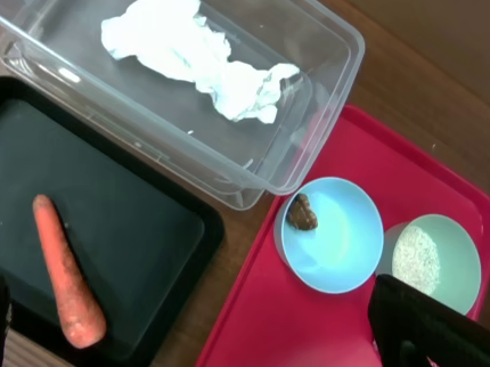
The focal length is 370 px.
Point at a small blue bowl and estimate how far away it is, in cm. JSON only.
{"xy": [331, 253], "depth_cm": 42.8}
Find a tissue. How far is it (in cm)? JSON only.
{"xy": [161, 32], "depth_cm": 39.2}
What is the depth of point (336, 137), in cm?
45.7
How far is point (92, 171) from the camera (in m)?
0.387
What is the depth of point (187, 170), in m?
0.409
